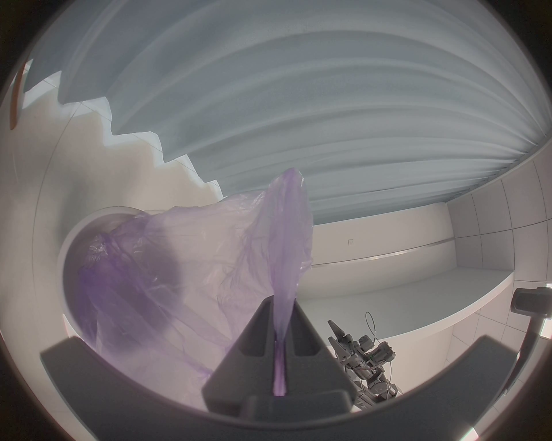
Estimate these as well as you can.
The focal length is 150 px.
When point (392,131) and point (180,97) are compared by camera distance, the farther is point (392,131).
Point (176,142) is at a depth of 14.9 inches.
Straight-line distance, point (180,97) to point (323,267): 87.9 inches.
Seen from the camera, of point (214,158) and point (323,283) the further one is point (323,283).
Point (317,188) sits 34.2 inches from the camera.
The z-distance from the camera to point (323,267) is 80.6 inches.
